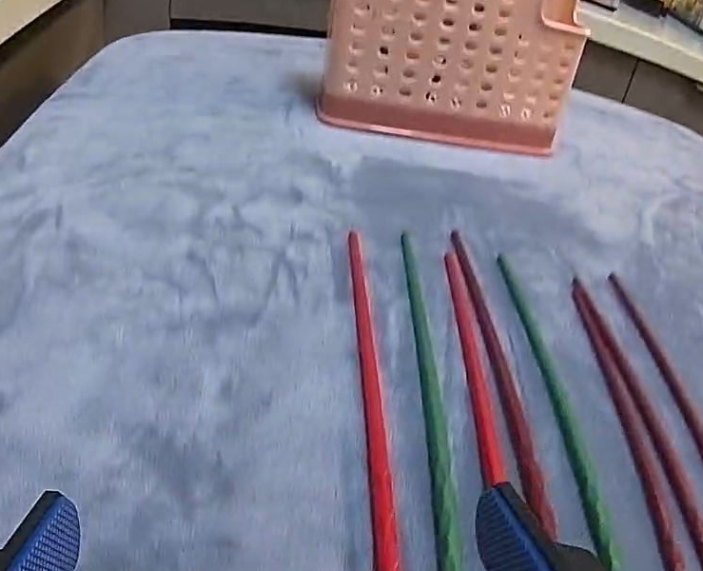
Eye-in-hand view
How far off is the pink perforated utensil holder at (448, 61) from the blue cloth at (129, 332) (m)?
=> 0.275 m.
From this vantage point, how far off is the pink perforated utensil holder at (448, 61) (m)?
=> 0.375 m.
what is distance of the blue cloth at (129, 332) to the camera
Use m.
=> 0.231 m.
